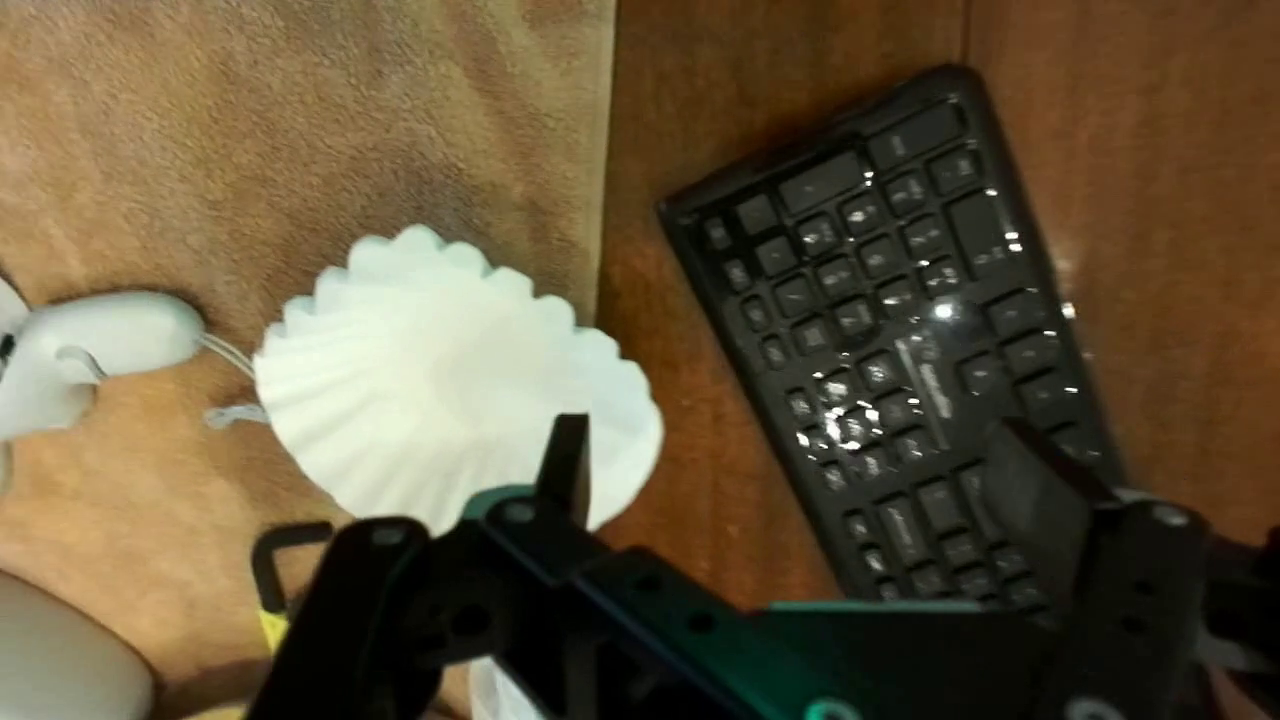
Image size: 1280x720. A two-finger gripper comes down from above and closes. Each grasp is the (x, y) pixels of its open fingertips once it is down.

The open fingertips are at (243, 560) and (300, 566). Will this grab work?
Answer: Yes

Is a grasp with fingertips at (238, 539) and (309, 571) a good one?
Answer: Yes

